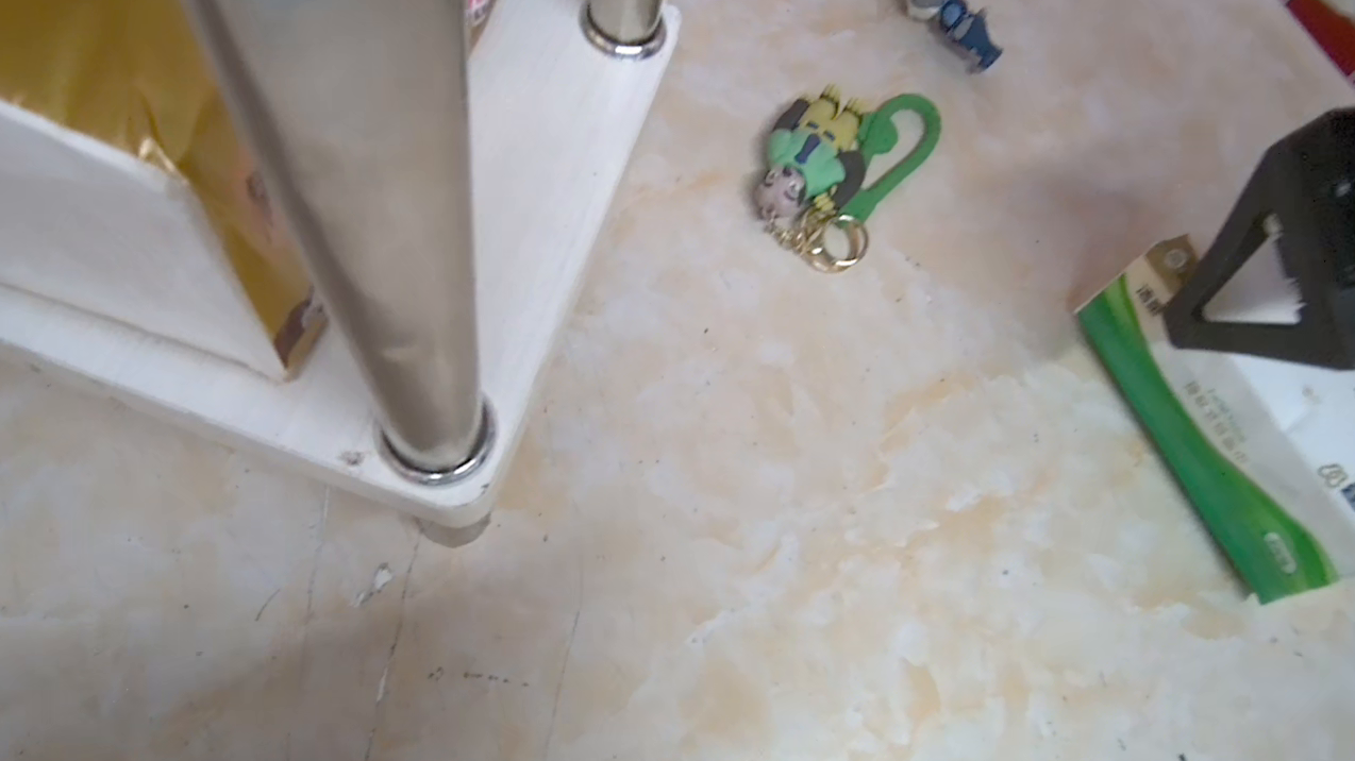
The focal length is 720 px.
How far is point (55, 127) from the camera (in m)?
0.12
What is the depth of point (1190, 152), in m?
0.39
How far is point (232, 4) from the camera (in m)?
0.07
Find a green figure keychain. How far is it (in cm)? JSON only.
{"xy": [825, 138], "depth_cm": 31.4}
